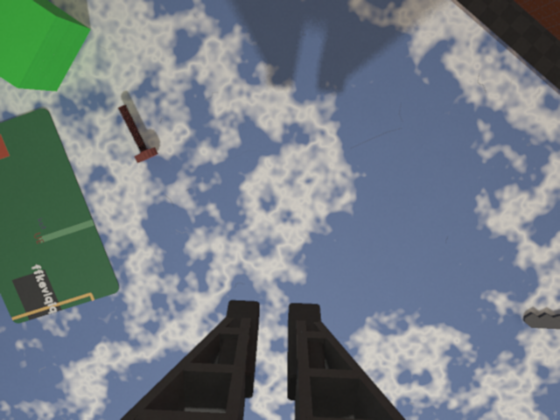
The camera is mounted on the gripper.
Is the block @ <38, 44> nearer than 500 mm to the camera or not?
Yep
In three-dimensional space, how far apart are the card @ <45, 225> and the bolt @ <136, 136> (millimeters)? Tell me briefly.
About 60 mm, straight-line.
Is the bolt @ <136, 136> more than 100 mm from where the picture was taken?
Yep
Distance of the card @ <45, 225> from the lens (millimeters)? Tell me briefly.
Roughly 230 mm.
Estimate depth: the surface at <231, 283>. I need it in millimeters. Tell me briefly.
231 mm, roughly.
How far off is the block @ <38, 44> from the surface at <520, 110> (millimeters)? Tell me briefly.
I get 186 mm.
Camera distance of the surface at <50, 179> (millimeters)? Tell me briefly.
About 226 mm.
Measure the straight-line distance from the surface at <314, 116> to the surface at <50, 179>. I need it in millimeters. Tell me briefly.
Roughly 117 mm in a straight line.
